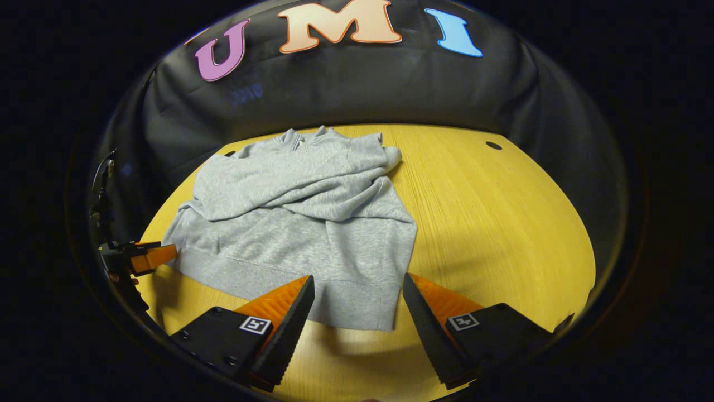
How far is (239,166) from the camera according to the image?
0.32 metres

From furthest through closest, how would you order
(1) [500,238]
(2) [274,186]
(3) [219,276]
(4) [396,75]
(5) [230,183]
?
(4) [396,75], (5) [230,183], (2) [274,186], (1) [500,238], (3) [219,276]

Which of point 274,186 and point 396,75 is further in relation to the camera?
point 396,75

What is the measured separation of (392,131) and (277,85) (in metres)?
0.42

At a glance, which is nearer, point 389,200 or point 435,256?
point 435,256

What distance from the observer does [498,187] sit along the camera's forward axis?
262 millimetres

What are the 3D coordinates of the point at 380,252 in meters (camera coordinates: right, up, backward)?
(0.024, -0.057, -0.184)

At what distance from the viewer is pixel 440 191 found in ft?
0.87

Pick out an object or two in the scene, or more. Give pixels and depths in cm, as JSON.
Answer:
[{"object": "sweatshirt", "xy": [295, 223], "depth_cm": 21.7}]

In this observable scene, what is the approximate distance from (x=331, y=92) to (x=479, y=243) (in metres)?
0.57

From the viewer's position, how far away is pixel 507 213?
215 millimetres

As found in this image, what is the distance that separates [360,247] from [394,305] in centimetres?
8.2

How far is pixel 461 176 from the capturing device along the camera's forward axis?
0.29 m

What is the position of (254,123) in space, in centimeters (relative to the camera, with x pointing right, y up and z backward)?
(-38.6, 34.6, -51.8)

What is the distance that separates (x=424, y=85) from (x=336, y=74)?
0.27 metres

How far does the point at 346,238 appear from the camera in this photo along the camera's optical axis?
20.5cm

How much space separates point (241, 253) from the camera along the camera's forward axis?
18.0 centimetres

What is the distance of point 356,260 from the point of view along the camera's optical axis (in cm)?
18.0
